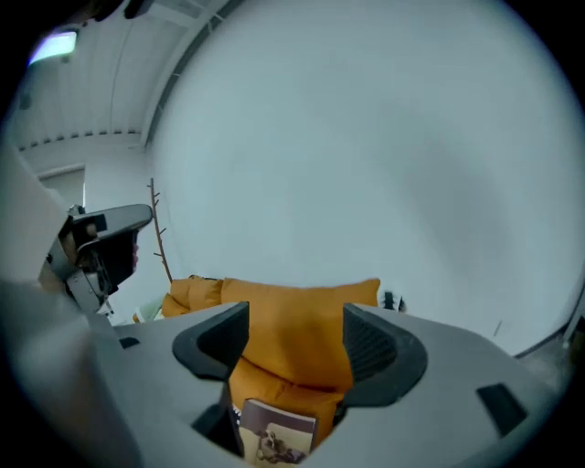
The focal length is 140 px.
The z-distance from the camera to the spot at pixel (239, 281) is 516 mm.
Seen from the camera, the spot at pixel (229, 295) lies at a depth of 462 mm.
The direct distance between the spot at pixel (239, 281) and the spot at pixel (229, 295) works out to 68 mm.
